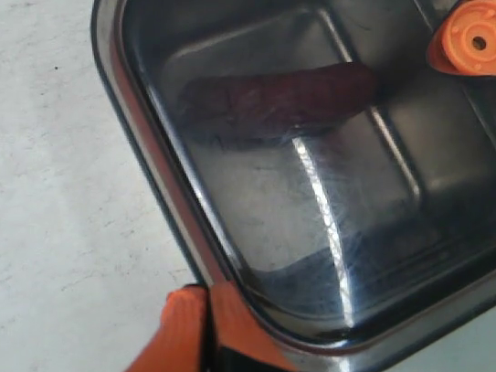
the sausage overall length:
95 millimeters.
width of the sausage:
27 millimeters.
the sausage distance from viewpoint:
199 millimeters.
